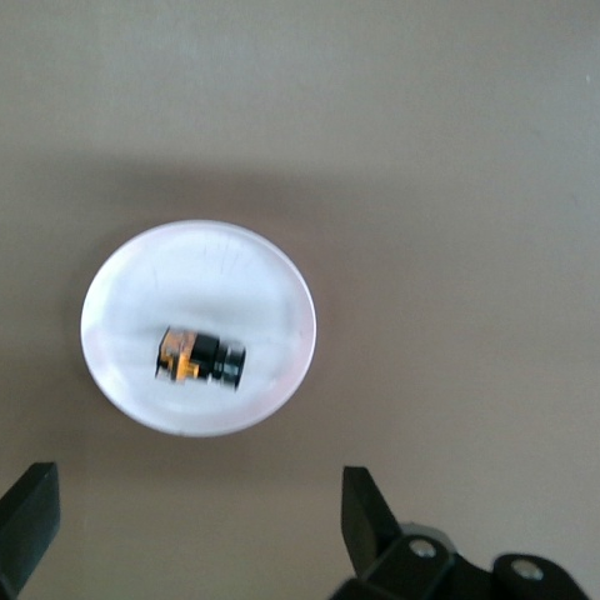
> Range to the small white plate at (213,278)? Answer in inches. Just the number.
15.1
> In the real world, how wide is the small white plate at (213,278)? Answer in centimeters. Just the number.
18.6
